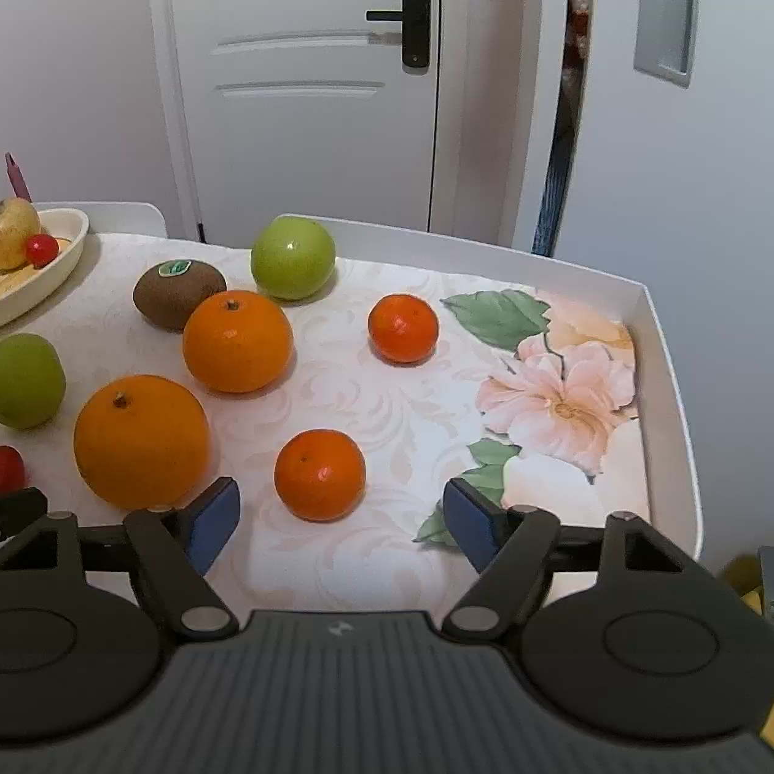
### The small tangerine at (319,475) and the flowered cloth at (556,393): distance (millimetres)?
147 millimetres.

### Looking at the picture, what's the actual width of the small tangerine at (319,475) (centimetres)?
3.6 centimetres.

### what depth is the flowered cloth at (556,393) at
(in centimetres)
23.5 centimetres.

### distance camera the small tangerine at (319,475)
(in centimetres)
17.0 centimetres.

